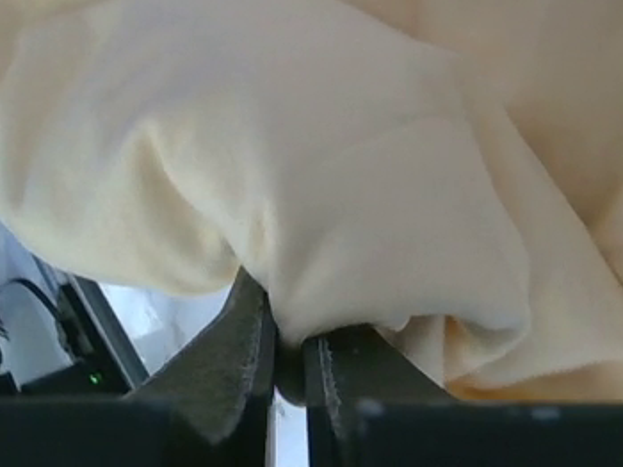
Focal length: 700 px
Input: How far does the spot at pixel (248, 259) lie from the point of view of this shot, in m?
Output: 0.124 meters.
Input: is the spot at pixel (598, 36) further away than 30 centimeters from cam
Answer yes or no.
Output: No.
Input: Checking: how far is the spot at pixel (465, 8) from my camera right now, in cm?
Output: 19.6 centimeters.
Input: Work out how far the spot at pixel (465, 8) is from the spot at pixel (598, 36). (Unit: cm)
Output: 4.4 centimeters.
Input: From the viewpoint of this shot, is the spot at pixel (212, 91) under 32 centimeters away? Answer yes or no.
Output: Yes.
